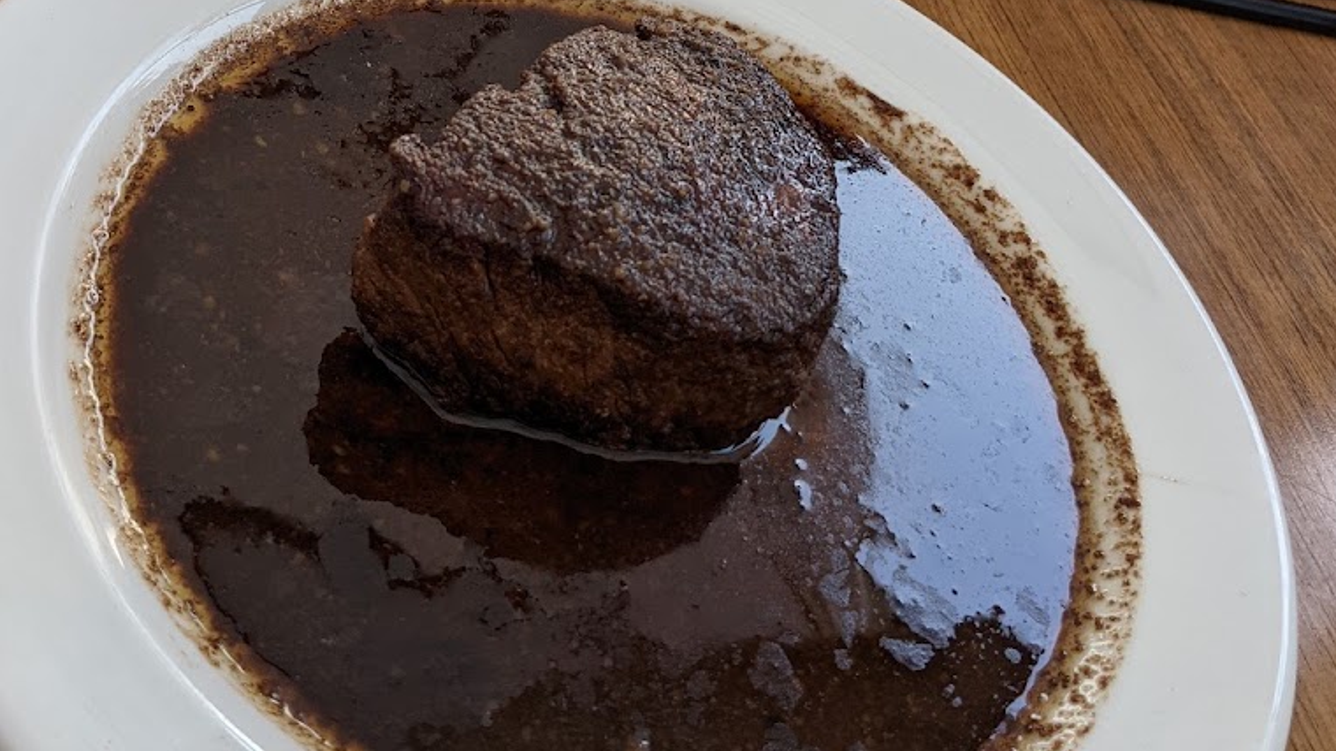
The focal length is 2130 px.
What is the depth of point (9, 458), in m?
0.405
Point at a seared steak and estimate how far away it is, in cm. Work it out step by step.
Location: (610, 245)
Endpoints: (357, 296), (834, 203)
Size in pixels = sqrt((834 - 357)^2 + (296 - 203)^2) = 486 px
Real size ≈ 10.3 cm
Distance = focal length * real size / size in pixels = 2130 * 10.3 / 486 = 45.1 cm
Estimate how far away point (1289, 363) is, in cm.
53.4
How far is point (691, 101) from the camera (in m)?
0.481
